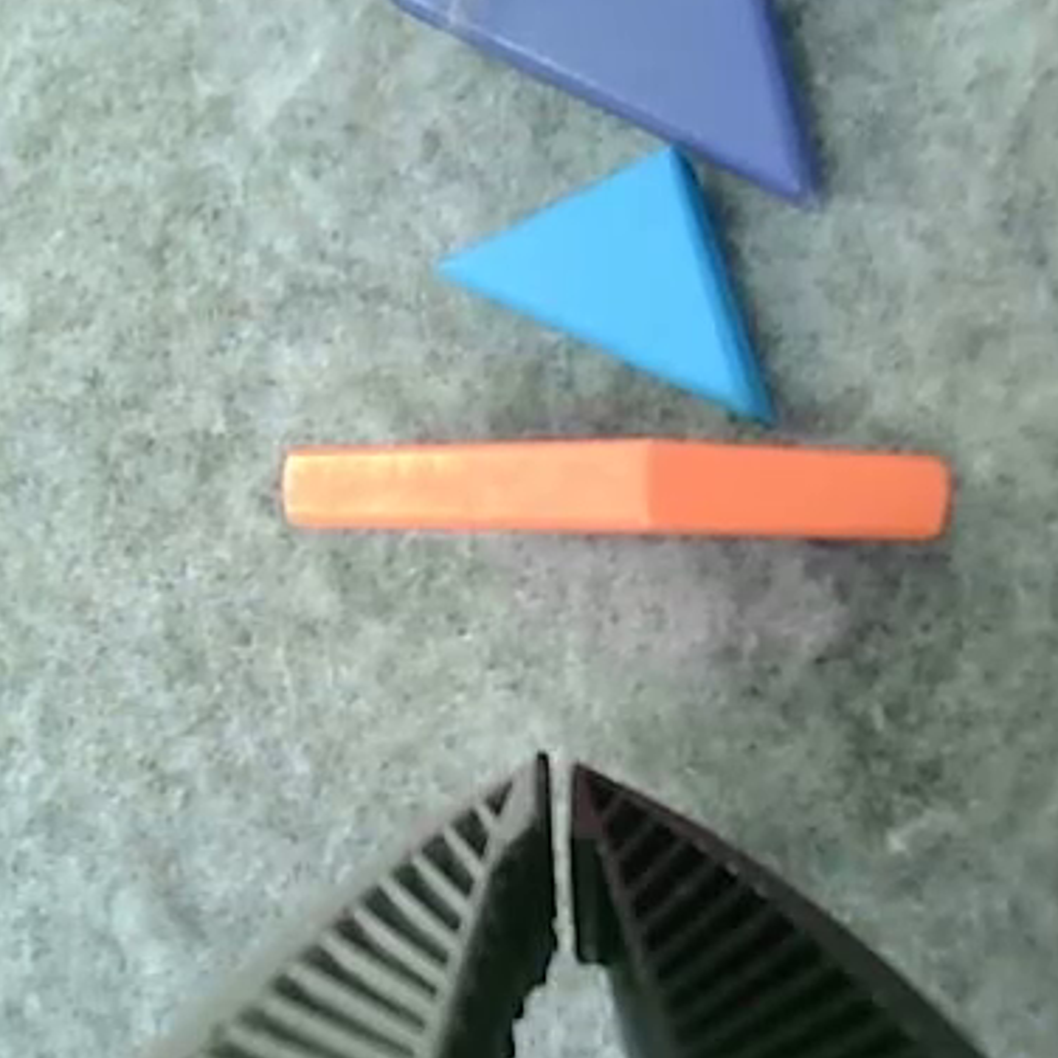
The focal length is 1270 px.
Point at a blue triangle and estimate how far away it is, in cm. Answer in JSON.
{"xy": [612, 279], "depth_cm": 14.0}
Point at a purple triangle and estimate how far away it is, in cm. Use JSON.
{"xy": [612, 35], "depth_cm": 14.2}
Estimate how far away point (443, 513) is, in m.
0.140
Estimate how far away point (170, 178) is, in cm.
17.3
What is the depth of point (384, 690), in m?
0.164
